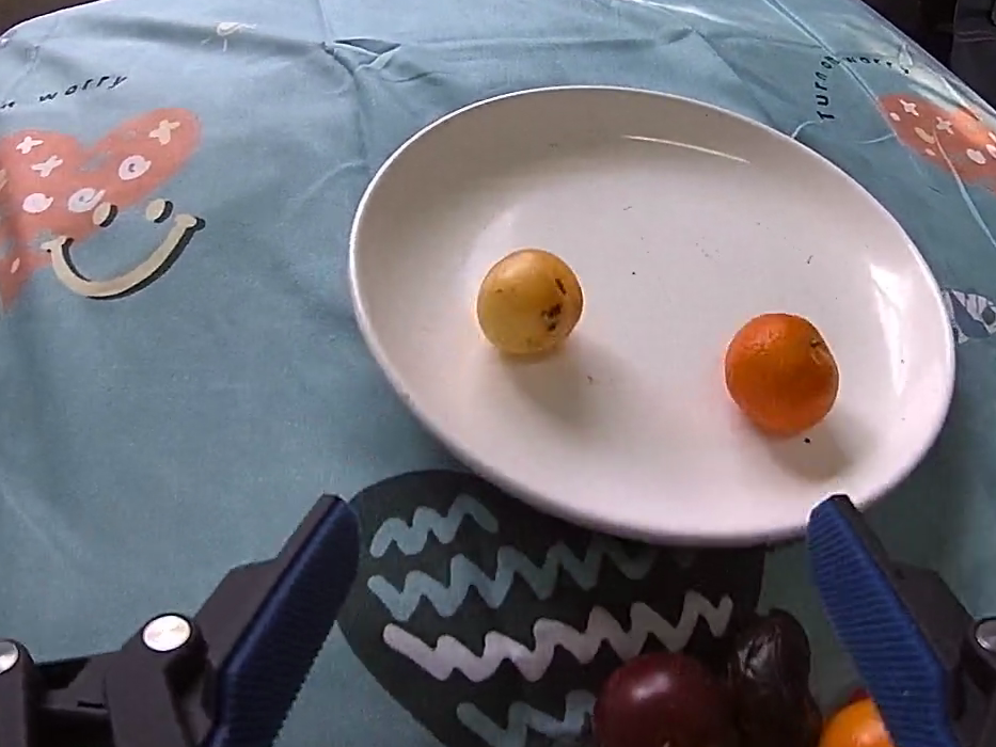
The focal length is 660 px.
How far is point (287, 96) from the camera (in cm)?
32.0
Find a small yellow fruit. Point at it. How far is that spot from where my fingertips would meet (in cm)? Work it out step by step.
Where the fingertips would meet: at (579, 495), depth: about 13.1 cm
Small yellow fruit: at (530, 295), depth: about 22.3 cm
Ahead = object depth - fingertip depth = 22.3 - 13.1 = 9.2 cm
Right of the fingertips: about -1.7 cm
Down from the fingertips: about -4.5 cm
Distance = sqrt(ahead^2 + right^2 + down^2) = sqrt(9.2^2 + (-1.7)^2 + (-4.5)^2) = 10.4 cm
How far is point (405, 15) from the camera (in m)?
0.403
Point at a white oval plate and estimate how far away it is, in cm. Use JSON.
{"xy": [690, 222], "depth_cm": 31.2}
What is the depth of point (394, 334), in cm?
21.8
